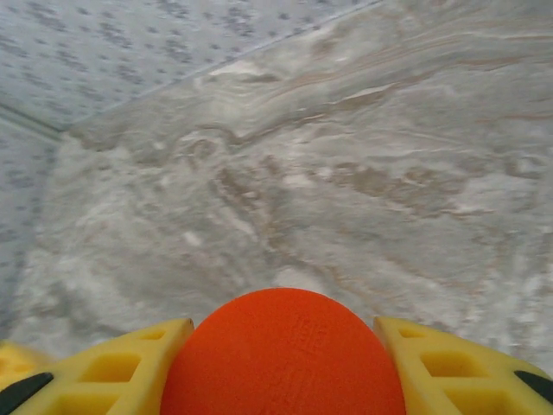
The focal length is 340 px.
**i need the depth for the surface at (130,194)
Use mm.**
519 mm

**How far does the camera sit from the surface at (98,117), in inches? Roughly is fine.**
26 in

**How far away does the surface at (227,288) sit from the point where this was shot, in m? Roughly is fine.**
0.37 m

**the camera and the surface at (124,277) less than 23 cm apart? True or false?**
false

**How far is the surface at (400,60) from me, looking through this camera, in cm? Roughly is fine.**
34 cm

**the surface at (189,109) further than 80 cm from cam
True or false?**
false

